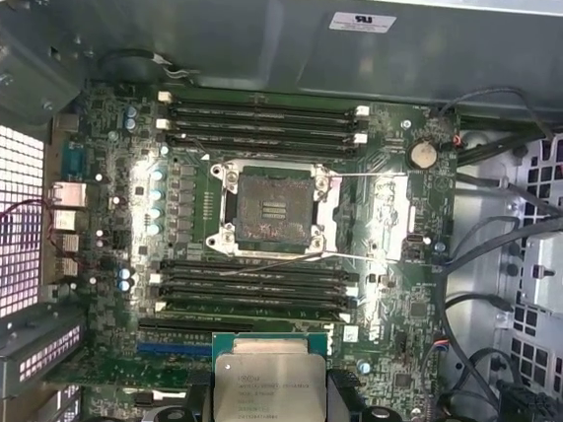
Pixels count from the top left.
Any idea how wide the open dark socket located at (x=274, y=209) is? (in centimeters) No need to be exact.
I'd put it at 9 cm.
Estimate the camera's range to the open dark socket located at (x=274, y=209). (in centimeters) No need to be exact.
About 31 cm.
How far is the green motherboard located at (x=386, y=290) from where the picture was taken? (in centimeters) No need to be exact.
Maybe 31 cm.
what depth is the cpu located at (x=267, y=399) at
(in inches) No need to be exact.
6 in.
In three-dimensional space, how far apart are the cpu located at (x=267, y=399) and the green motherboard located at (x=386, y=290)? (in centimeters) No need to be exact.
It's about 20 cm.
